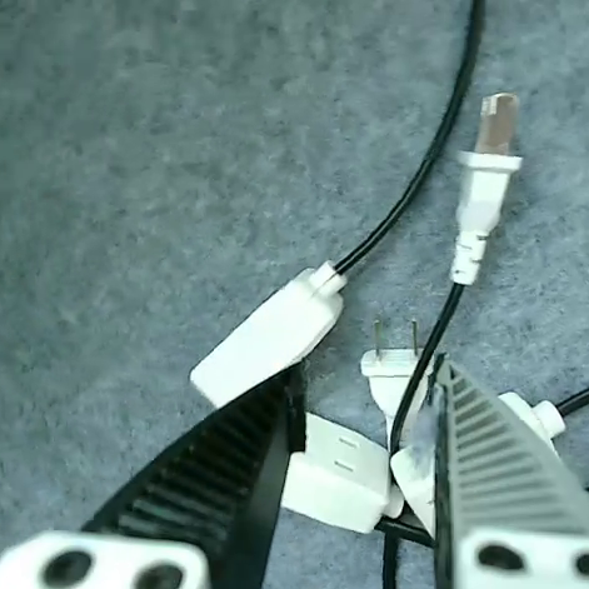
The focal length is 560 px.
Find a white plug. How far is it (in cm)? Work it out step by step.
Location: (297, 318)
Edges: (209, 399), (341, 275)
Size in pixels = sqrt((341 - 209)**2 + (399 - 275)**2) = 181 px
True size ~ 6.3 cm
Distance from the camera = focal length * true size / size in pixels = 560 * 6.3 / 181 = 19.5 cm
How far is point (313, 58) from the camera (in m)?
0.18
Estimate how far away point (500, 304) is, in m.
0.19
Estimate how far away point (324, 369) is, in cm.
21.3
